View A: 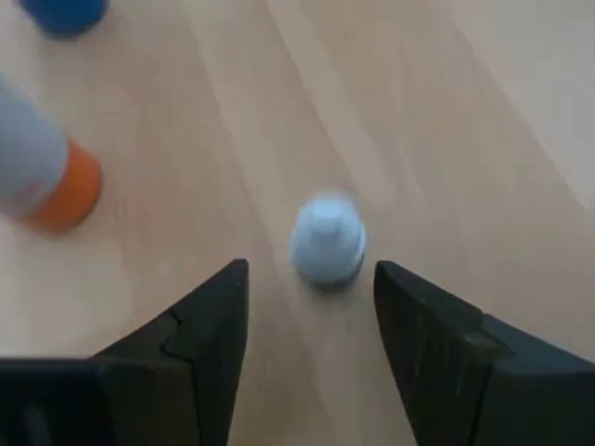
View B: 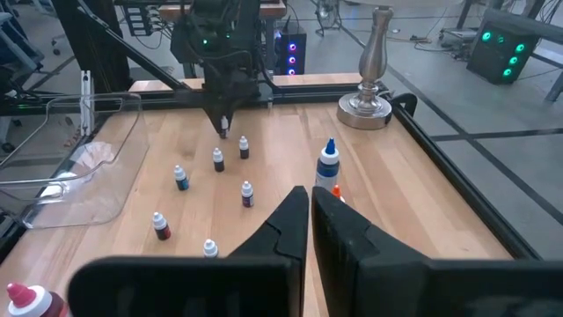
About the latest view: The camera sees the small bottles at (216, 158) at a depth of 53.1 cm.
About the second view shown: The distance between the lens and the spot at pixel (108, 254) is 40.2 cm.
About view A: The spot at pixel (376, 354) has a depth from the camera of 11.6 cm.
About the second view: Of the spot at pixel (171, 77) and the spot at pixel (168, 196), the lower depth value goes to the spot at pixel (168, 196).
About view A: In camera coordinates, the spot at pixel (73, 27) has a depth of 16.6 cm.
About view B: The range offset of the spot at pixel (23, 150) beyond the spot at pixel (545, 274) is 43.6 cm.
